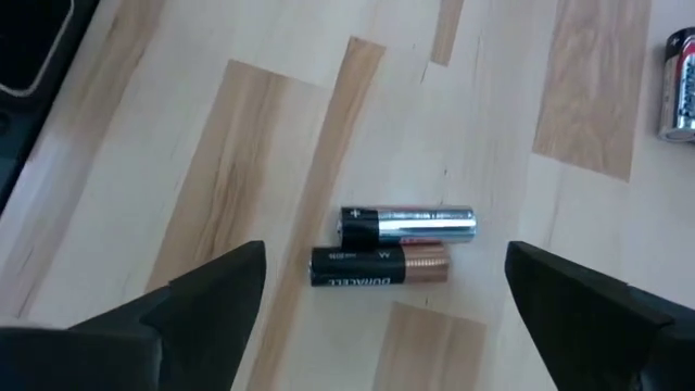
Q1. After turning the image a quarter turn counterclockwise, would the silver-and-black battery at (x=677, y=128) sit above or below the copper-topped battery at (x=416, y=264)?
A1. above

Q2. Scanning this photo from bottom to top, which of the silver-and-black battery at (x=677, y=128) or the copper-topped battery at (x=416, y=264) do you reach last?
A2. the silver-and-black battery

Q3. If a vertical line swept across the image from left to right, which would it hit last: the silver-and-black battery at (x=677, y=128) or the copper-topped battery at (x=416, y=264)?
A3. the silver-and-black battery

